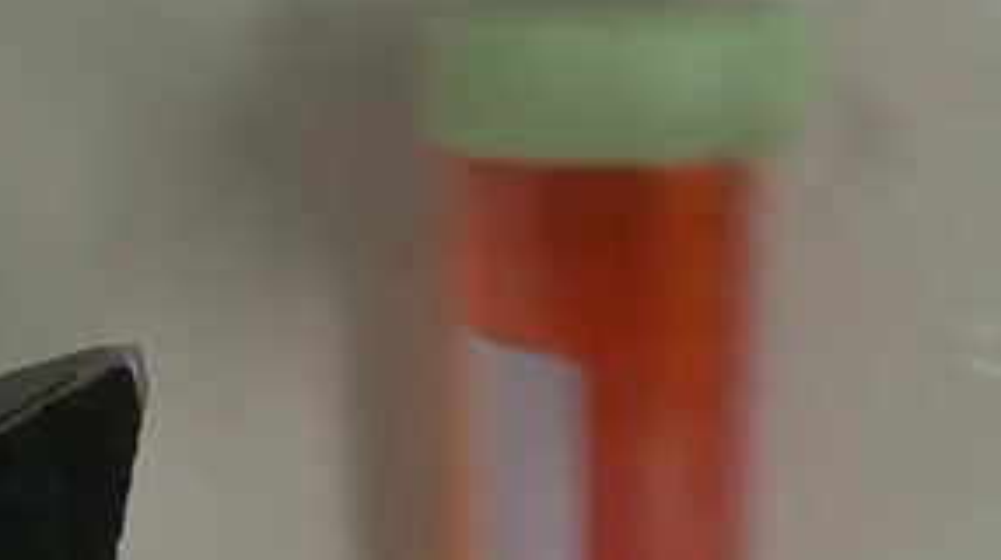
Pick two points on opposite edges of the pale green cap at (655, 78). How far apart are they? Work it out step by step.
Actual size ≈ 3.9 cm
Opposite edges: (421, 78), (813, 78)
Apparent size = 813 - 421 = 392 px
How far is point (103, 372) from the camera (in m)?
0.095
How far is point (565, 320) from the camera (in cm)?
12.2
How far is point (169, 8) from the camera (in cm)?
13.1
